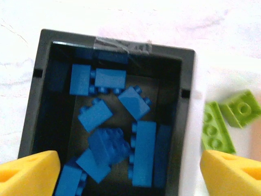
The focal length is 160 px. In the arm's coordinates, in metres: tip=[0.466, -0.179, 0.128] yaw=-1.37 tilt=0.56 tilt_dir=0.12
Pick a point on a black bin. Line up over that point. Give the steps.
Black bin: pixel (40, 81)
Going straight down, the gripper lands at: (125, 139)
Offset right in the picture ≈ -0.065 m
Offset up in the picture ≈ 0.051 m
Picture right, in the arm's axes = (cos(yaw), sin(yaw)) = (cos(-1.37), sin(-1.37)) = (0.199, -0.980)
Picture up, in the arm's axes = (-sin(yaw), cos(yaw)) = (0.980, 0.199)
Move = offset right × picture right + offset up × picture up = -0.065 × (0.199, -0.980) + 0.051 × (0.980, 0.199) = (0.037, 0.074) m
Target = tip + move = (0.466, -0.179) + (0.037, 0.074) = (0.503, -0.105) m
Distance to move = √(0.037² + 0.074²) = 0.083 m
Lined up before the move (within 0.02 m)? 0.083 ≥ 0.02, so no
